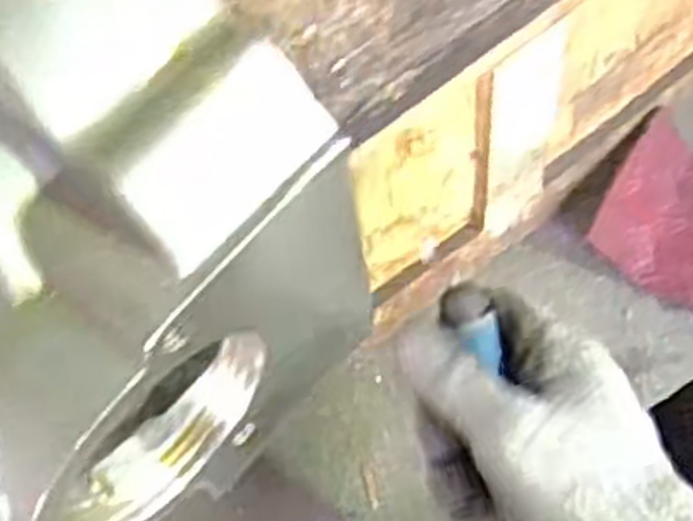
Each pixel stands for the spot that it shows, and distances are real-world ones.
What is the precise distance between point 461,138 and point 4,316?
0.566 metres

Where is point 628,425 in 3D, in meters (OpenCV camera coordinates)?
(0.103, 0.060, 0.396)

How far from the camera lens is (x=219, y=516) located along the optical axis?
926 millimetres

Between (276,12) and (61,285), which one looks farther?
(276,12)

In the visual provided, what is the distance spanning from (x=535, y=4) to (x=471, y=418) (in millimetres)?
218

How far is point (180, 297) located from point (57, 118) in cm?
5.2

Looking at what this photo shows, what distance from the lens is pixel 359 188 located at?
772 millimetres

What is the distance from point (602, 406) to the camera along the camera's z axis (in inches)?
15.58

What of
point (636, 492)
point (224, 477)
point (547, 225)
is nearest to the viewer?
point (636, 492)

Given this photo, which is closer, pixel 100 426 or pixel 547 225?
pixel 100 426

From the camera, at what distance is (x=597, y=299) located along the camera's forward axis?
3.418 ft

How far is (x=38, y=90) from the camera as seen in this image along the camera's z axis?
27.2cm

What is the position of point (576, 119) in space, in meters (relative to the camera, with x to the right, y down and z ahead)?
(0.200, -0.122, 0.947)

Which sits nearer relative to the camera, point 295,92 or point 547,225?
point 295,92

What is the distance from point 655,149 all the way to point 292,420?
17.03 inches

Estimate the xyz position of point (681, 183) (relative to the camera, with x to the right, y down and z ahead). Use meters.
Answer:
(0.324, -0.074, 1.048)

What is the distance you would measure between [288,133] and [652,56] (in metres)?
0.761

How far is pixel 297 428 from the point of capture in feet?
3.128

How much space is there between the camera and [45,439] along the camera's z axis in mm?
287

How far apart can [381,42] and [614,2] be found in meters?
0.392

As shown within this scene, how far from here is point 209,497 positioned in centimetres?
93.1

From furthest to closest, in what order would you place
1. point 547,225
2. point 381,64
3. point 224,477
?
point 547,225 → point 224,477 → point 381,64

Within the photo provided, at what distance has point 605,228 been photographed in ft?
3.405
